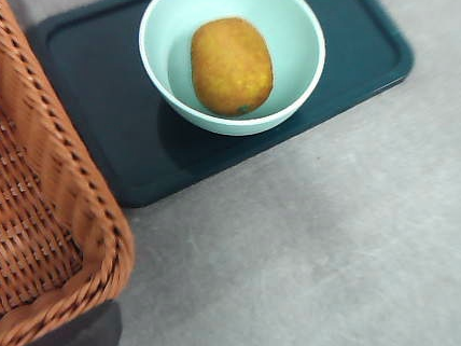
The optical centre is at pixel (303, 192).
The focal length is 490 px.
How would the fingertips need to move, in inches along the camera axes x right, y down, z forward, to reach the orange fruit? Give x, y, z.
-1.9, -4.6, 8.1
